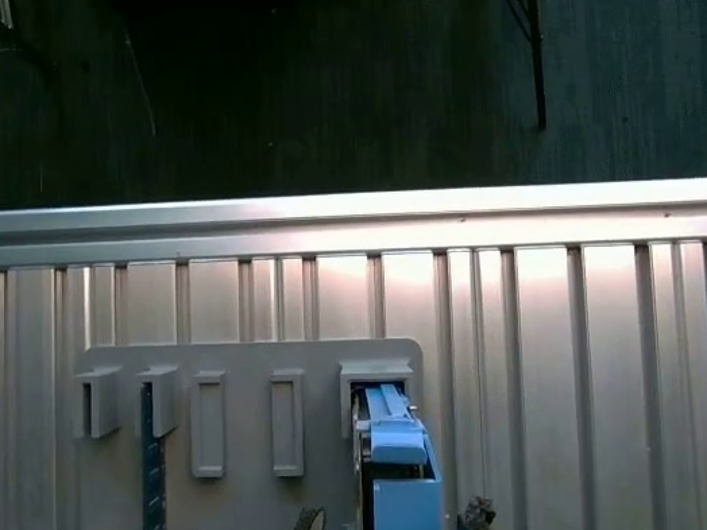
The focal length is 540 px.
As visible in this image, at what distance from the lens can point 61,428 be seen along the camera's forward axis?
0.306 meters

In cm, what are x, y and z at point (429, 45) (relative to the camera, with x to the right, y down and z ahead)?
(15.6, -45.2, 110.9)

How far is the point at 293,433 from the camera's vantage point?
0.296m

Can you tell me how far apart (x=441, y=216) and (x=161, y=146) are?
0.932 metres

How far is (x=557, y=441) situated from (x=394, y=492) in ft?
0.618

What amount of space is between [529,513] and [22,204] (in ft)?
3.800

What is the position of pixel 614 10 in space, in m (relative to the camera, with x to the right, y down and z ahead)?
(0.532, -0.520, 1.114)

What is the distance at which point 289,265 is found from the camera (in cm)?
31.3

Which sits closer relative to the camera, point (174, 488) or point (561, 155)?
point (174, 488)

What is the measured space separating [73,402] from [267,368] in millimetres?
106

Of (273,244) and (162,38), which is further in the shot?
(162,38)

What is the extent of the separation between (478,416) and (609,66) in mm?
1035

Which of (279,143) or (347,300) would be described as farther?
(279,143)

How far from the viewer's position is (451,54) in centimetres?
110.8

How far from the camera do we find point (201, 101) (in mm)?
1105

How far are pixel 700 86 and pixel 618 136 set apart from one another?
0.197 metres

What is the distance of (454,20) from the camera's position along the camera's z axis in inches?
43.74

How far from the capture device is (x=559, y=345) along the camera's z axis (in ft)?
1.043

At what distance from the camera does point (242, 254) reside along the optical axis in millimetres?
312

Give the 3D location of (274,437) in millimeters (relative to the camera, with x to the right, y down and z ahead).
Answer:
(-44, 97, 296)

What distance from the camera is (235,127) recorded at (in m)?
1.103
